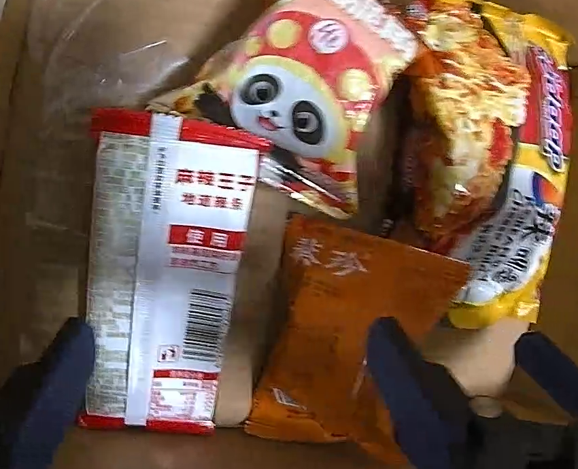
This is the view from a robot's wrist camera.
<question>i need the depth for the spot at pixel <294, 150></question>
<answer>Along the camera's viewing axis, the spot at pixel <294, 150> is 0.139 m out.</answer>
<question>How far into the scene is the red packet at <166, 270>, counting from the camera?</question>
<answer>From the lens, the red packet at <166, 270> is about 0.142 m away.</answer>
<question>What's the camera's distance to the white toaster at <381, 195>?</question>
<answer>I can't see the white toaster here.</answer>
